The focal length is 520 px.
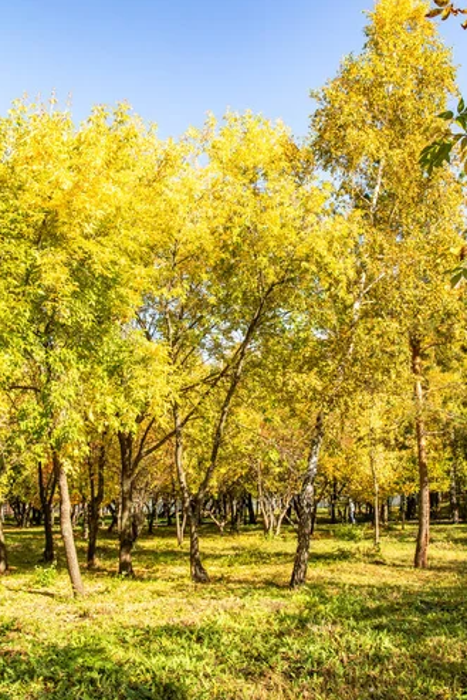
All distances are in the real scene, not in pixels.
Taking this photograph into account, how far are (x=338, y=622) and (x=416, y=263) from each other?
382 inches

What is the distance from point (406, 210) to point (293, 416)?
7513 mm

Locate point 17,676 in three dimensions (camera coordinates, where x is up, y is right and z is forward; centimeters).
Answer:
(-415, -275, 672)

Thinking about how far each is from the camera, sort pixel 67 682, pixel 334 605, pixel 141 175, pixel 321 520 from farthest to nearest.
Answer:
1. pixel 321 520
2. pixel 141 175
3. pixel 334 605
4. pixel 67 682

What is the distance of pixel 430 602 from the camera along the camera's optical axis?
11565 millimetres

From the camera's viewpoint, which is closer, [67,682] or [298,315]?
[67,682]

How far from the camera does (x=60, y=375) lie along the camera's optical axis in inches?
460

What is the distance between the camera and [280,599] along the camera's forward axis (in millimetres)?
12453

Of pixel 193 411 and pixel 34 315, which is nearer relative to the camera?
pixel 34 315

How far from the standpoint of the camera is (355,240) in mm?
14711

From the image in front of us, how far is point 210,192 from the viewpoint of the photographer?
54.0 feet

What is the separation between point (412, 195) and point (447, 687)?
13281 millimetres

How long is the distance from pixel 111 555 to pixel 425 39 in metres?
26.4

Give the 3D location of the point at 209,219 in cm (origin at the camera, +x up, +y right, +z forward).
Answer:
(407, -75, 1615)

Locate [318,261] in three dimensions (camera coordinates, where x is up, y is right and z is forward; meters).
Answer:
(2.44, 2.36, 14.36)

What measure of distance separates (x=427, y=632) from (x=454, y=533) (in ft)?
98.3

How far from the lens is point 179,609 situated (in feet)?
37.9

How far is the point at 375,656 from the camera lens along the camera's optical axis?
7.47 m

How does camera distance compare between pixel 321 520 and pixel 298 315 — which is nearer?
pixel 298 315

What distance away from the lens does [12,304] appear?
1047 centimetres

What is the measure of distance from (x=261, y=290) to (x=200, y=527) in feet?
152

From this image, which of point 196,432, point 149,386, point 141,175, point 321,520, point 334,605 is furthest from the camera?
point 321,520

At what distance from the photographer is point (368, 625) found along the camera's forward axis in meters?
9.26
